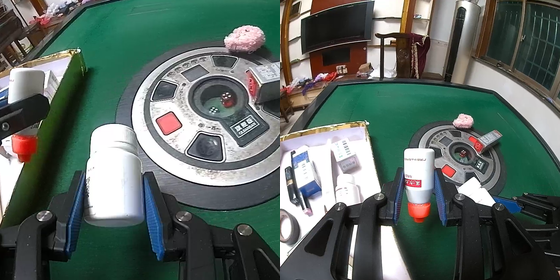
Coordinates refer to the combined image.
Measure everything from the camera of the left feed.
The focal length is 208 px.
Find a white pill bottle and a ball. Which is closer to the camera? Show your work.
White pill bottle: at (115, 178), depth ≈ 10.5 cm
Ball: at (244, 39), depth ≈ 20.1 cm
Comparison: 10.5 < 20.1
Closer to the camera: white pill bottle
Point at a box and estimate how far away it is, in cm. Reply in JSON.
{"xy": [53, 57], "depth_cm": 32.0}
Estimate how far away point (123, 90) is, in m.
0.262
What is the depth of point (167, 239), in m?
0.069
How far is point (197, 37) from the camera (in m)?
0.280
